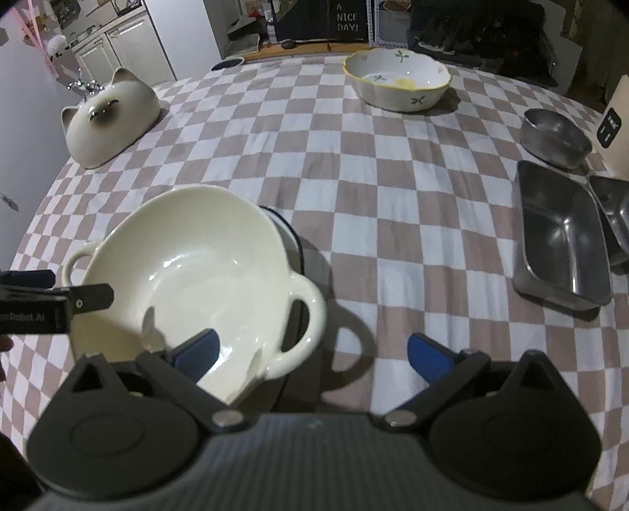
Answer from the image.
Along the optical axis, the spot at pixel (309, 63) is offset behind the rectangular metal tray at pixel (562, 243) by 199mm.
The depth of the spot at pixel (238, 335) is 199mm.
Measured point to point, the spot at pixel (109, 259) and the rectangular metal tray at pixel (562, 243) are 434mm apart.
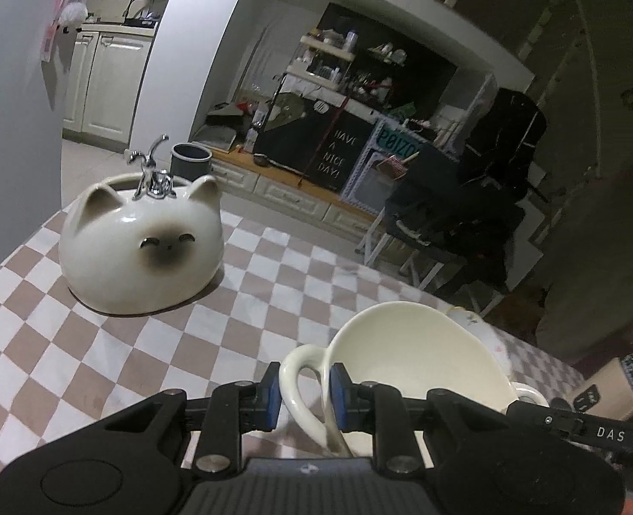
The depth of the cat-faced ceramic bowl at pixel (141, 247) is 243mm.
Measured point to point, the checkered table at pixel (50, 347) and the cream bowl at pixel (417, 358) are 311mm apart.
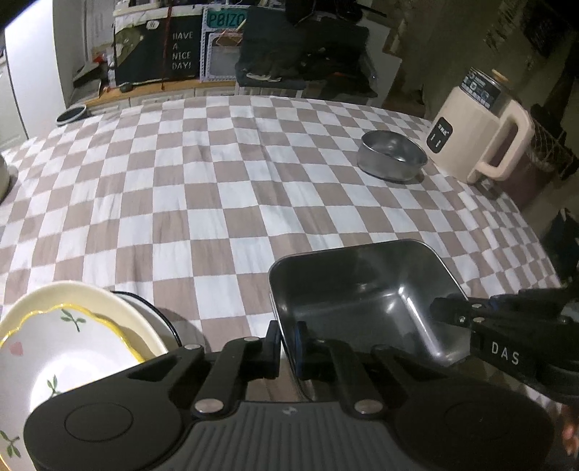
The depth of the spot at pixel (303, 55) is 1370mm.
Measured point to point, the floral plates at pixel (65, 348) and the square stainless-steel tray at pixel (366, 301) are 241mm apart.
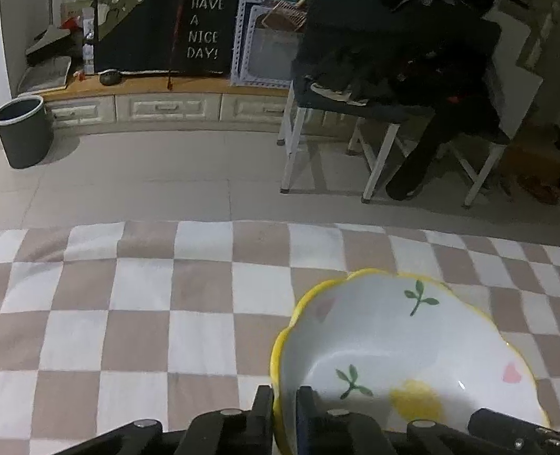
The depth of the spot at pixel (72, 70) is 1630mm.
Measured point to point, the spot at pixel (145, 43) and the spot at pixel (479, 303) are 1709mm apart.
